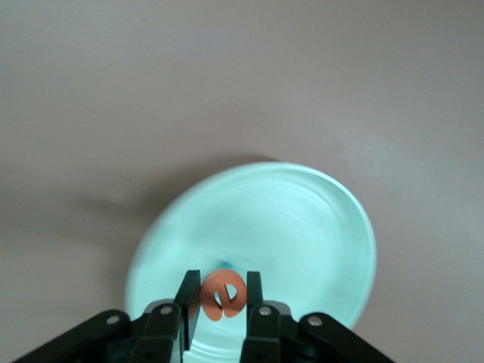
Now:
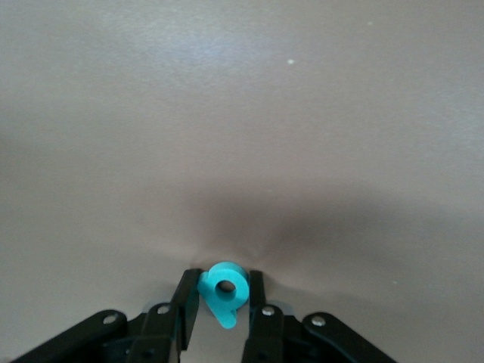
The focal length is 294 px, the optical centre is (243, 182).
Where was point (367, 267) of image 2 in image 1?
out of view
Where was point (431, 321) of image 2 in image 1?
[30, 280]
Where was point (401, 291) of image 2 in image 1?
[1, 256]
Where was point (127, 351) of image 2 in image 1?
on the gripper
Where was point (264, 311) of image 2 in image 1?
on the gripper
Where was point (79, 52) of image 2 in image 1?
out of view
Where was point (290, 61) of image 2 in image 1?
out of view
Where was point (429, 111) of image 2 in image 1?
[16, 116]
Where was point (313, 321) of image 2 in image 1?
on the gripper
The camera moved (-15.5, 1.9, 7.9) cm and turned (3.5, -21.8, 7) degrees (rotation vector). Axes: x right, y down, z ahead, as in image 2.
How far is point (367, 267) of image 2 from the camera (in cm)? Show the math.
Match in image 1: out of view, so can't triangulate
Depth by eye ≈ 15.4 cm
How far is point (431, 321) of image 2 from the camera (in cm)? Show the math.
Match in image 1: (30, 280)
Lens distortion: small
Corrected for the turn = (30, 280) rotated by (-3.5, 21.8, -7) degrees = (178, 298)
Shift in x = 178 - 431 = -253 px
Pixels from centre = 178 - 243 = -65 px
Depth = (focal length × move right - pixels from centre × move ahead) / shift = (294 × (-15.5) - (-65) × 7.9) / (-253) = (-4557 - (-513.5)) / (-253) = -4043.5 / (-253) = 16.0 cm
